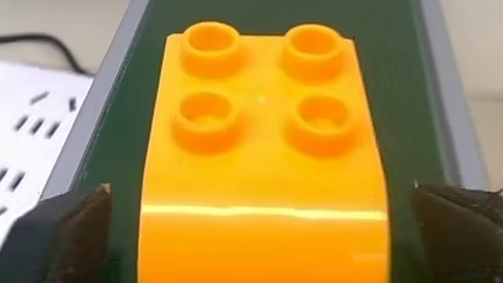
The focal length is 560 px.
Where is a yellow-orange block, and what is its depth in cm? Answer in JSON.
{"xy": [264, 243], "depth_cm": 7.3}
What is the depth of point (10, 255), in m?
0.075
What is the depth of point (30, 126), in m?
0.198
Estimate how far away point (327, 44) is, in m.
0.095
